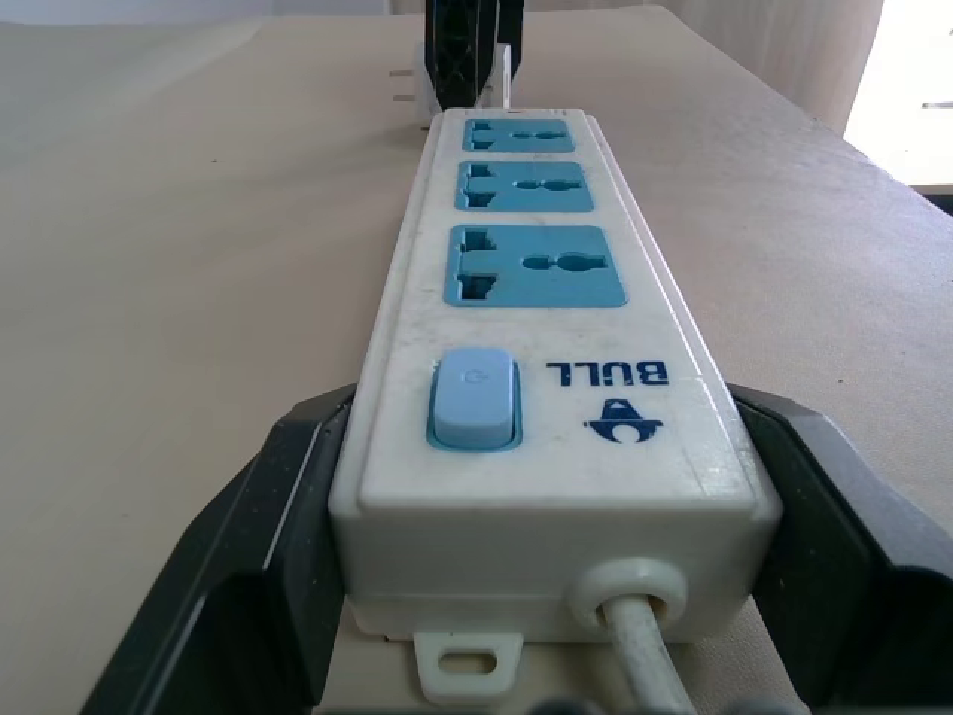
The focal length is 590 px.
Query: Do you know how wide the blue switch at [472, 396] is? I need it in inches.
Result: around 0.5 inches
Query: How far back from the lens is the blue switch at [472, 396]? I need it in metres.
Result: around 0.082 metres
